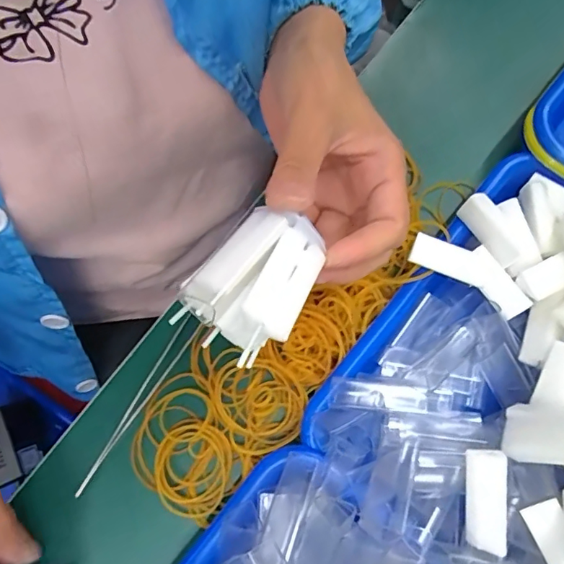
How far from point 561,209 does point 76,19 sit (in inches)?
11.40

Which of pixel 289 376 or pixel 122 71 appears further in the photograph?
pixel 289 376

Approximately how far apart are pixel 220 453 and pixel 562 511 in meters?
0.183

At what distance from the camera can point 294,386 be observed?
30.1 cm

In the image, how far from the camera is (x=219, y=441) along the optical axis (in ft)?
0.981

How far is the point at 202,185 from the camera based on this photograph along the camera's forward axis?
357 mm

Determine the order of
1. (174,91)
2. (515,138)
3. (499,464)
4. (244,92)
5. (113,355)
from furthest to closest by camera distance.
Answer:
(113,355)
(515,138)
(244,92)
(174,91)
(499,464)

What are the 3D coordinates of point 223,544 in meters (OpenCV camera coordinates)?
(-0.032, 0.143, 0.264)

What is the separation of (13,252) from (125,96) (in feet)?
0.366

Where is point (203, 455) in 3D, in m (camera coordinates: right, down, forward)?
(-0.048, 0.106, 0.297)

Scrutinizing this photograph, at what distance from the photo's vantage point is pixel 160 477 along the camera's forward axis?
0.979 feet

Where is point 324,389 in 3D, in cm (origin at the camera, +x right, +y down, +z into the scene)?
(2.5, 6.3, 28.6)

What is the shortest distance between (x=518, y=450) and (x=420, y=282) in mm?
106

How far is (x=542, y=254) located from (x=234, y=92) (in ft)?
0.674

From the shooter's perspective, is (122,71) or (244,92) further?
(244,92)

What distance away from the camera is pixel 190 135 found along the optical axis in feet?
0.964

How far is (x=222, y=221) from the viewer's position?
402 mm

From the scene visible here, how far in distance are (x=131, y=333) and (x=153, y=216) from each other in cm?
18.4

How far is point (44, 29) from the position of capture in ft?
0.712

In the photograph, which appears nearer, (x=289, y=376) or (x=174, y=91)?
(x=174, y=91)

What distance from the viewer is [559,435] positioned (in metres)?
0.237

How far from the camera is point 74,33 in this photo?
221mm

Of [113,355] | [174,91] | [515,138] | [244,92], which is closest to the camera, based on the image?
[174,91]
